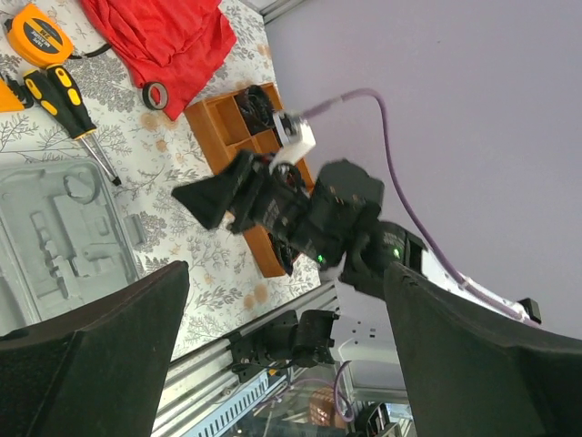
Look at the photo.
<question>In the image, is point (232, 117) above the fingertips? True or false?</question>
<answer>True.</answer>
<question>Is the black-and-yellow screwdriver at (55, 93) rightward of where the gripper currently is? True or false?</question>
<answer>False</answer>
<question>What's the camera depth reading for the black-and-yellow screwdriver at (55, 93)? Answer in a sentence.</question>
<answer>The depth is 40.5 centimeters.</answer>
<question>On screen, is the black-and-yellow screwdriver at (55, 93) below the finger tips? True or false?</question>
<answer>False.</answer>
